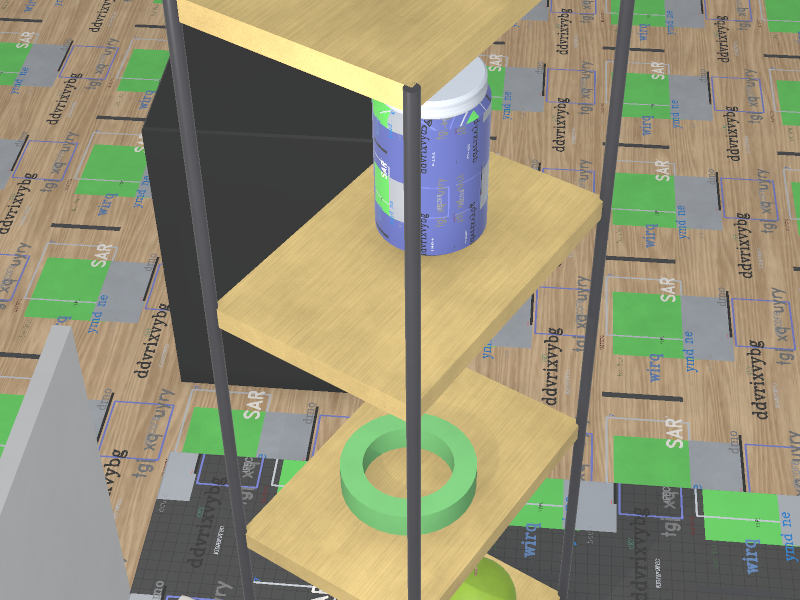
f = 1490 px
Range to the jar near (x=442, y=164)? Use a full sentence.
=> The jar near (x=442, y=164) lies at roughly 1.01 meters from the camera.
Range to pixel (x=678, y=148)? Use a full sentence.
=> Pixel (x=678, y=148) lies at roughly 3.42 meters from the camera.
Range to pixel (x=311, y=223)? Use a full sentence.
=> Pixel (x=311, y=223) lies at roughly 1.10 meters from the camera.
